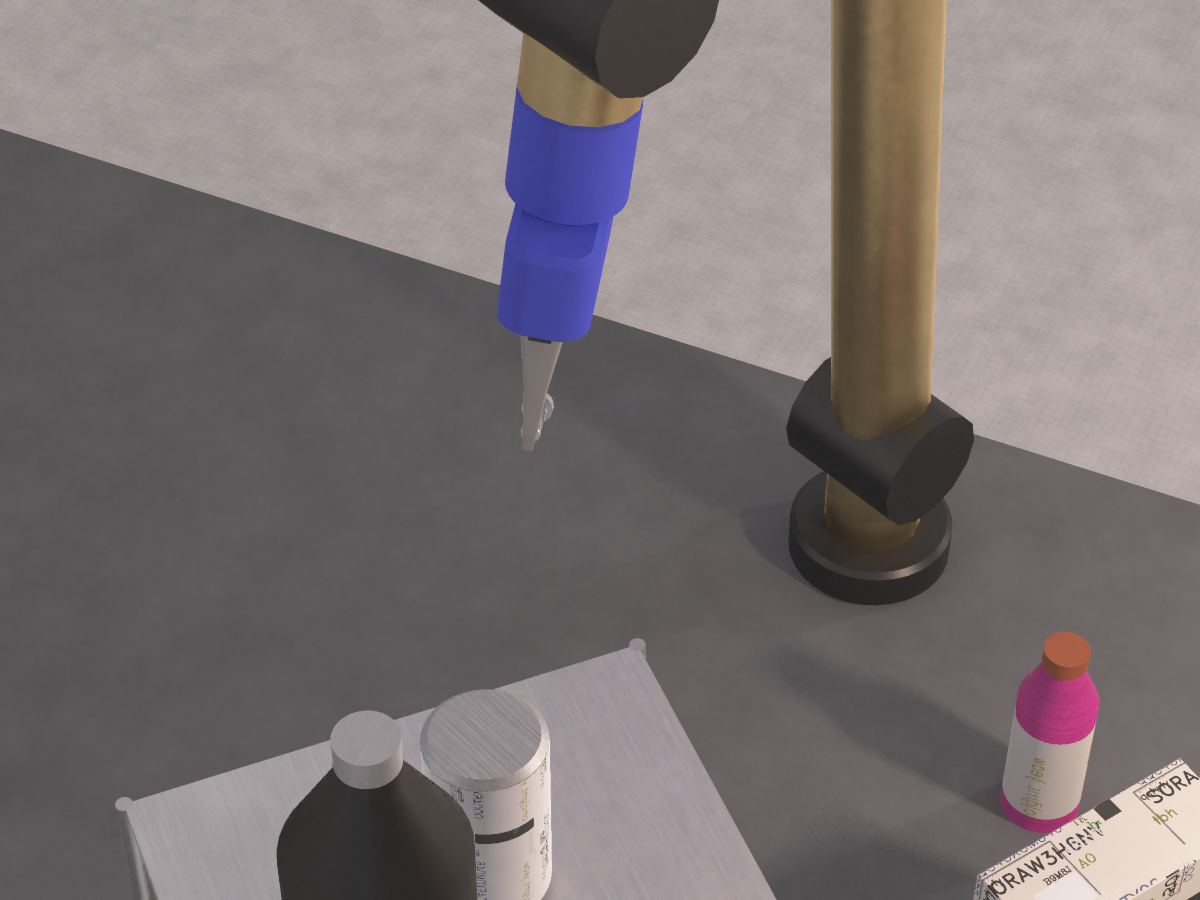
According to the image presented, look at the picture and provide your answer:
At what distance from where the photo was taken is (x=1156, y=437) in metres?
3.359

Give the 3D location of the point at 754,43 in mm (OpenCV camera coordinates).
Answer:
(209, -551, 3882)

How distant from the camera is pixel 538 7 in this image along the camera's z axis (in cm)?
148.5

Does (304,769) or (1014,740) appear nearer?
(304,769)

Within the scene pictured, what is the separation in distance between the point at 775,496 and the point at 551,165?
2.136 ft

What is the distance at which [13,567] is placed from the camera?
2.102m

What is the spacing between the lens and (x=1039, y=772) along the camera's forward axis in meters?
1.891

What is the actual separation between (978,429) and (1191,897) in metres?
1.680

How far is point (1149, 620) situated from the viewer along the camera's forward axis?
206.8 cm

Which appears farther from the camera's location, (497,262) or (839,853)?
(497,262)

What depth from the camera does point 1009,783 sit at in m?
1.924

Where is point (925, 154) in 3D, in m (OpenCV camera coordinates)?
(0.204, -0.185, 1.793)

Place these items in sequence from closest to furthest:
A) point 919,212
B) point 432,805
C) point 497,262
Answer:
1. point 432,805
2. point 919,212
3. point 497,262

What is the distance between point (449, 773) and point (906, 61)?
553mm

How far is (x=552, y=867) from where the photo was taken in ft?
5.084

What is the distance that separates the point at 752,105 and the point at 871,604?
180.8 cm

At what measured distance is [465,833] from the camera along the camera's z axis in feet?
4.163
